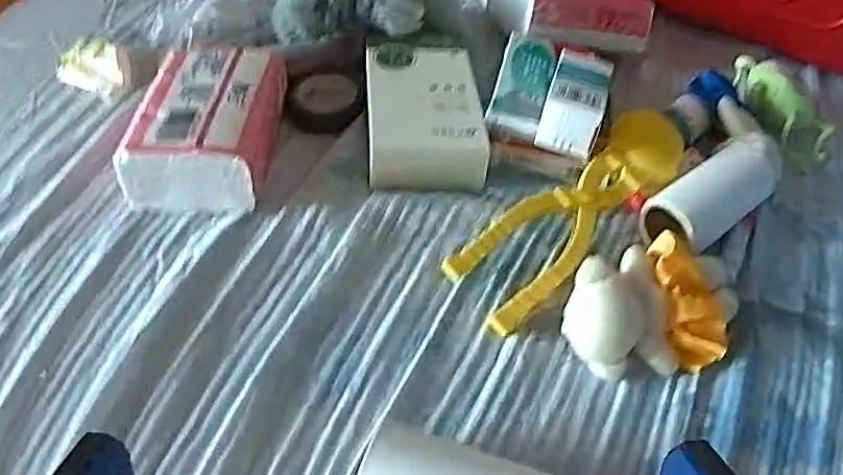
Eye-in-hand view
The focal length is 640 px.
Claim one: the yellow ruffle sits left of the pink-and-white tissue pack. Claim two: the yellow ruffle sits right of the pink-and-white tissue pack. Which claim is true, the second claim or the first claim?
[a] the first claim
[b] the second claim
[b] the second claim
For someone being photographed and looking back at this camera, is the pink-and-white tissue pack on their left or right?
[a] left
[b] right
[b] right
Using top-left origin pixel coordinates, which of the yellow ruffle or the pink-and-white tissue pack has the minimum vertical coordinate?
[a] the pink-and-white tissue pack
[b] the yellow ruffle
[a] the pink-and-white tissue pack
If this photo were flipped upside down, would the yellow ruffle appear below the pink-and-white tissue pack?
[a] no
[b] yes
[a] no
